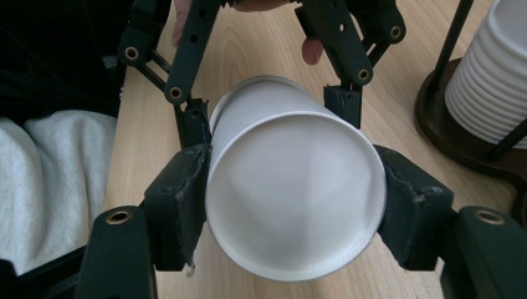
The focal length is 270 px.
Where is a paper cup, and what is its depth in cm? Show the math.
Position in the image: (295, 201)
Endpoints: (209, 174), (385, 184)
Size in the image = sqrt((385 - 209)^2 + (184 - 174)^2) = 176 px
Actual size: about 5.2 cm
Depth = focal length * actual size / size in the image = 270 * 5.2 / 176 = 8.0 cm
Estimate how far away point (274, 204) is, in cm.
8.1
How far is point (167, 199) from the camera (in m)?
0.07
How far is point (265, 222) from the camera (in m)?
0.08
